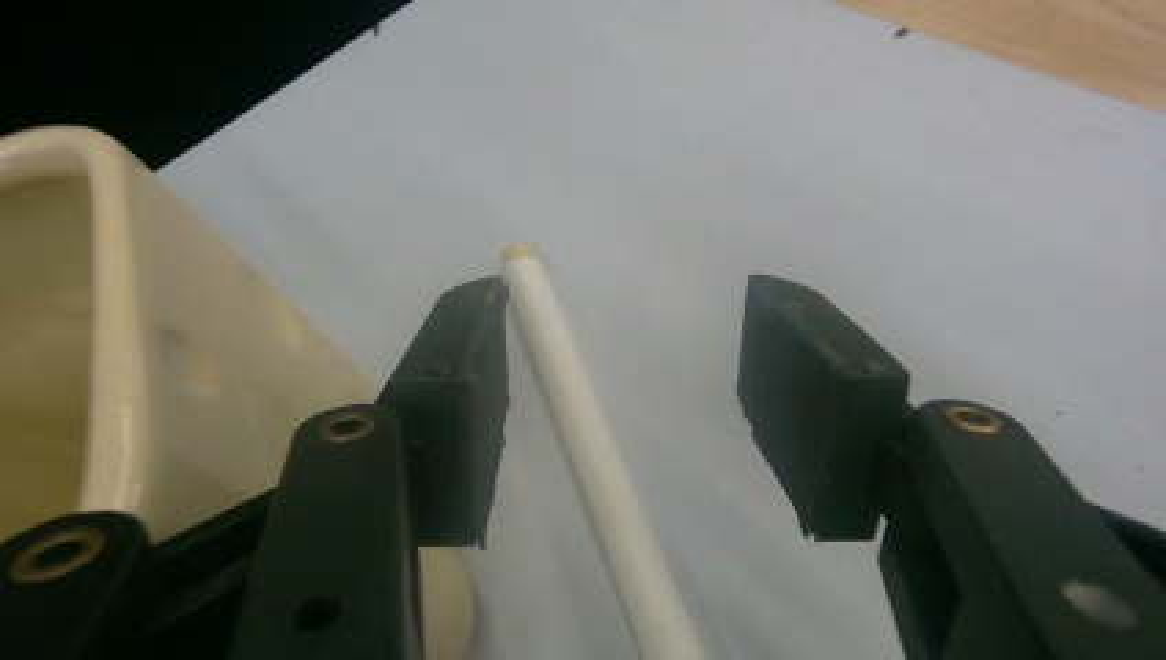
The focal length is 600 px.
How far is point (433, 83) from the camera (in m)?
0.261
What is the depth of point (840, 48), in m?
0.233
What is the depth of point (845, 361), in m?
0.074
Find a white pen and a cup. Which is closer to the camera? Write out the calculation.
White pen: pixel (584, 455), depth ≈ 16.2 cm
Cup: pixel (149, 372), depth ≈ 6.2 cm
Compare the depths: 6.2 < 16.2
Closer to the camera: cup
